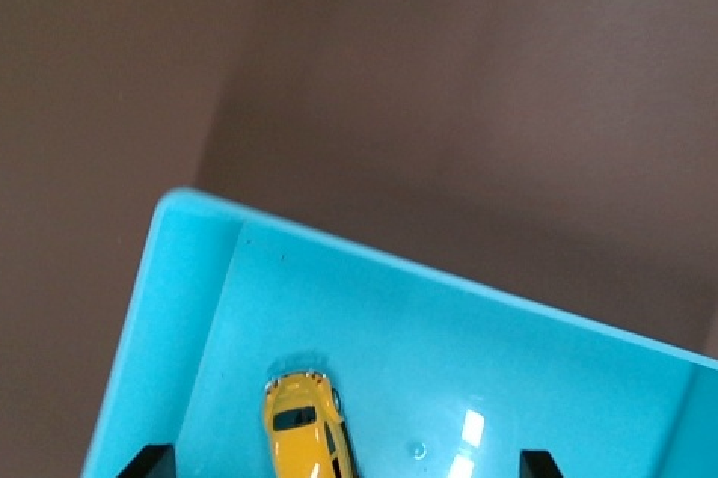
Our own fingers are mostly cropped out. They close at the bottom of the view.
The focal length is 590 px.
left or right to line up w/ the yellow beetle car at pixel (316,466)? left
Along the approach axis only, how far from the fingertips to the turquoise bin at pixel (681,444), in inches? 6.9 inches
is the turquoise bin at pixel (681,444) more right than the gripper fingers yes
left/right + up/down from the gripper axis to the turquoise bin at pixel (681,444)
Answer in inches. 7.3 inches right and 3.1 inches down
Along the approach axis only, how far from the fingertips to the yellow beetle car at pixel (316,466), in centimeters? 16.8 centimeters
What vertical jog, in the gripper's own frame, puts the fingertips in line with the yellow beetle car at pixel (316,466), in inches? 3.4 inches down
